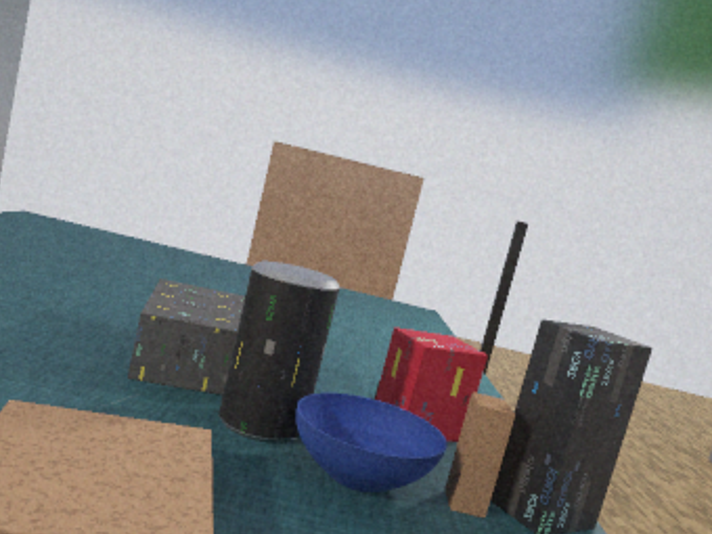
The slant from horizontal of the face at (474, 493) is 90 deg.
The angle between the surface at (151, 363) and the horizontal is 90 deg.
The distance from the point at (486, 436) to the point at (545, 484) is 5 centimeters.
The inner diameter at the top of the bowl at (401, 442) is 10 centimeters.
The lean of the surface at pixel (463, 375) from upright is 0 deg.
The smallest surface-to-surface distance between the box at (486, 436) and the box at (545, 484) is 1 centimeter.
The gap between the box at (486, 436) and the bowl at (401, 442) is 1 centimeter.
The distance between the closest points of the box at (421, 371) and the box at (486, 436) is 9 centimeters.
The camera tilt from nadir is 84 deg.
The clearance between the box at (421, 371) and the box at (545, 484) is 9 centimeters.
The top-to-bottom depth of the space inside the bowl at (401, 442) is 4 centimeters.
